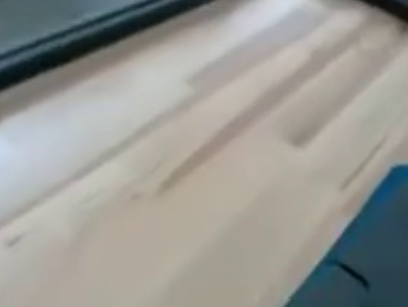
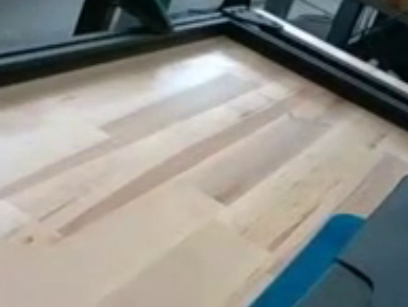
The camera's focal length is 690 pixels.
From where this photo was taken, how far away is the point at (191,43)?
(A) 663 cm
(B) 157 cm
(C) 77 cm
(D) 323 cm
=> (C) 77 cm
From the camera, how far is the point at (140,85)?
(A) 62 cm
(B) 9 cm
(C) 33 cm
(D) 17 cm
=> (A) 62 cm
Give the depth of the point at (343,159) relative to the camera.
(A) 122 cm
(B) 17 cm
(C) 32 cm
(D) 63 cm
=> (D) 63 cm
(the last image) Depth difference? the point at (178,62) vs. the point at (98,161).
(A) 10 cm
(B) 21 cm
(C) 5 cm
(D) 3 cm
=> (B) 21 cm
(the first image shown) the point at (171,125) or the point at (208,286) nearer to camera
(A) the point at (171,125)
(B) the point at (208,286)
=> (B) the point at (208,286)
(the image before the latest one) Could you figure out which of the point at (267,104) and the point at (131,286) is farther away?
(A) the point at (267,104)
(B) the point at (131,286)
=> (A) the point at (267,104)
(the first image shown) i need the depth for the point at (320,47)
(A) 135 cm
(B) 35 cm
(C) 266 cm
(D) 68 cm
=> (D) 68 cm
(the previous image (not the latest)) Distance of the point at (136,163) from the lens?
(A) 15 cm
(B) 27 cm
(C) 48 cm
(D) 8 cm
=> (C) 48 cm
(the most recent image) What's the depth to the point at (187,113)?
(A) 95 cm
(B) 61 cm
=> (B) 61 cm
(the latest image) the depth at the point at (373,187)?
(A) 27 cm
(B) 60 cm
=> (B) 60 cm
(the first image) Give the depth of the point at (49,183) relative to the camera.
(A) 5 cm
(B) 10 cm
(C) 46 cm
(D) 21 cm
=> (C) 46 cm
